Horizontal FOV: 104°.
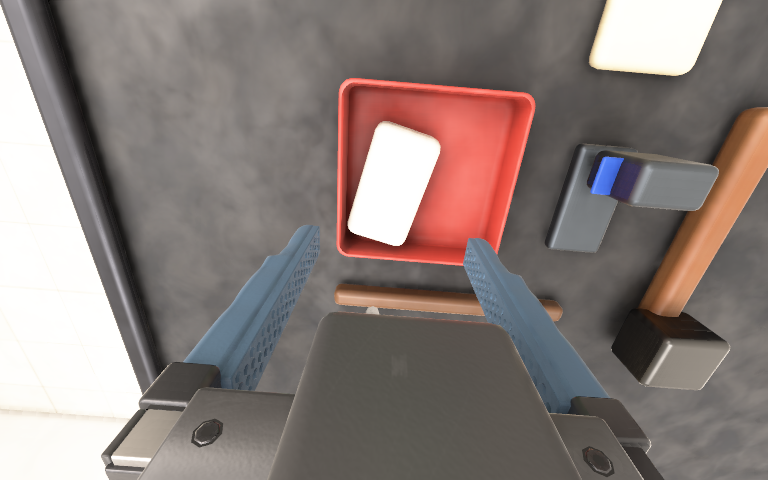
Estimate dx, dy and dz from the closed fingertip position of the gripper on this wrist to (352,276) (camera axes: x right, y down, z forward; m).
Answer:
(-0.036, 0.033, 0.128)

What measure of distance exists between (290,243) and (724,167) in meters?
0.321

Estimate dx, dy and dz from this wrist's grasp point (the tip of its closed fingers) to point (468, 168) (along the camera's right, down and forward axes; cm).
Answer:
(6.4, -6.1, 7.9)

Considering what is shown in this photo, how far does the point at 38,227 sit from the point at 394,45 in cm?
161.9

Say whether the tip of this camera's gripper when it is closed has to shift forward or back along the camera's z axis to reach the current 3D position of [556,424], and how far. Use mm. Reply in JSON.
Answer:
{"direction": "back", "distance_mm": 111}

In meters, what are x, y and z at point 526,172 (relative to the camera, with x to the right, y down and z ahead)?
(0.118, -0.056, 0.251)

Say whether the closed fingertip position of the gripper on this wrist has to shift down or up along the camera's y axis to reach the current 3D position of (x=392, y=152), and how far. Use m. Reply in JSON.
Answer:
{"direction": "up", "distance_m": 0.065}

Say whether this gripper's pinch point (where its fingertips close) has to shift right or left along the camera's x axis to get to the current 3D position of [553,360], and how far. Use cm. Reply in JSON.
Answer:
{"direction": "right", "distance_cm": 4.3}

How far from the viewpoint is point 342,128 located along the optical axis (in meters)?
0.208

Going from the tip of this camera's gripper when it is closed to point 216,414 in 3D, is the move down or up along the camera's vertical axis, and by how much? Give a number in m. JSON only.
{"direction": "down", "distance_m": 0.029}

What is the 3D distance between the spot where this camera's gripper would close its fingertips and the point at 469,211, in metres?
0.120

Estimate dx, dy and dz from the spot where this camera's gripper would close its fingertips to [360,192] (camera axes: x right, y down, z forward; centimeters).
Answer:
(-2.3, -3.9, 6.2)

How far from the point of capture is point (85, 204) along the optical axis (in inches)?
9.91

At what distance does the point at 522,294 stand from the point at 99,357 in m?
1.980

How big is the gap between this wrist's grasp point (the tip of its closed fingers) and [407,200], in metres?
0.071

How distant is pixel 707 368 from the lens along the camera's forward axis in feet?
0.846

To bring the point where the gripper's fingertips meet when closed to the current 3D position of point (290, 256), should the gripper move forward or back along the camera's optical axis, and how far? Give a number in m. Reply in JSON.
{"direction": "back", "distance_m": 0.039}

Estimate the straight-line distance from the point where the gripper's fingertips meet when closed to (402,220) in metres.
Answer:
0.071

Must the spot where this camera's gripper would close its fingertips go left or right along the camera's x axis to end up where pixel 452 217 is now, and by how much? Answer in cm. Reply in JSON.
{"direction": "right", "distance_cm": 5.5}

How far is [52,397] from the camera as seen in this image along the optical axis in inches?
60.91
